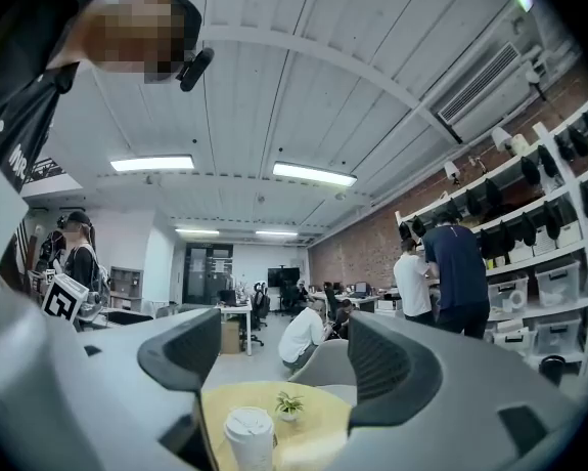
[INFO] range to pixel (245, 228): 435 cm
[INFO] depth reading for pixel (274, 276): 498 cm
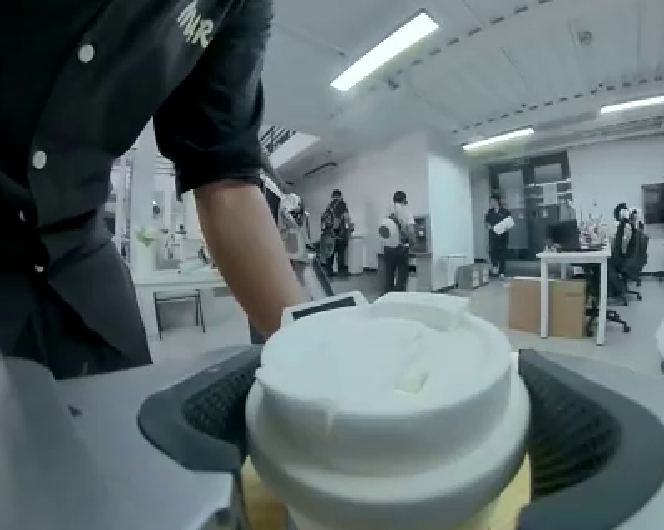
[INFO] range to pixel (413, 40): 141 cm
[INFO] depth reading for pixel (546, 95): 214 cm
